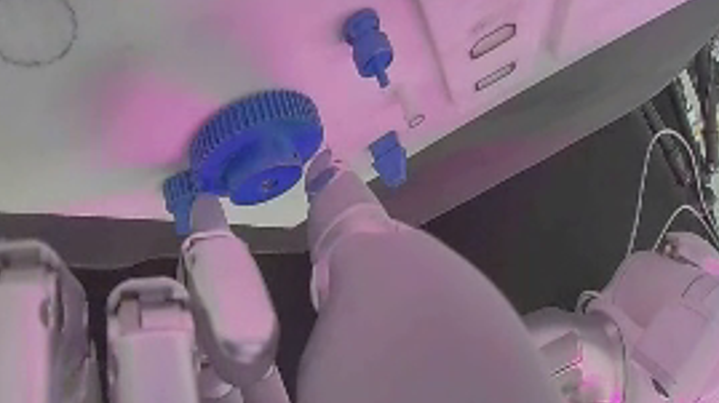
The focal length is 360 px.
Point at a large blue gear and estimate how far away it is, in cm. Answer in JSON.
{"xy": [257, 148], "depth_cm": 14.5}
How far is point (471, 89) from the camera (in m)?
0.185
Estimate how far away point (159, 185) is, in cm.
16.9
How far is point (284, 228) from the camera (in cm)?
33.7
